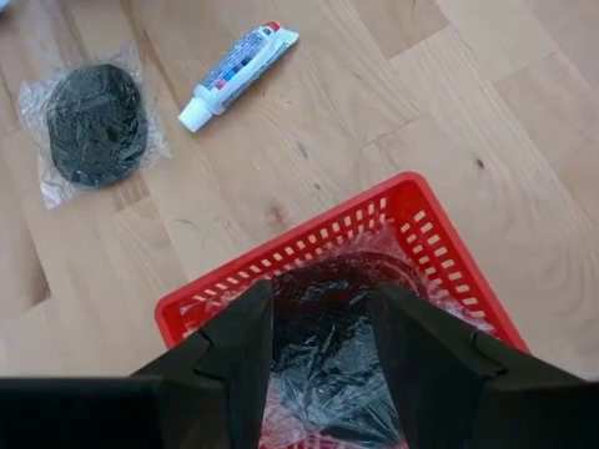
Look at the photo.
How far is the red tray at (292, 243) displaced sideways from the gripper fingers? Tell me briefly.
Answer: For the red tray at (292, 243): 0.006 m to the left.
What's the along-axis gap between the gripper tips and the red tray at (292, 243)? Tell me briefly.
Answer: Approx. 0.098 m.
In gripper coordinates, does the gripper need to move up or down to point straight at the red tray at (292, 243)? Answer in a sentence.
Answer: To aim directly at the red tray at (292, 243), the end effector must shift, in its own frame, down.
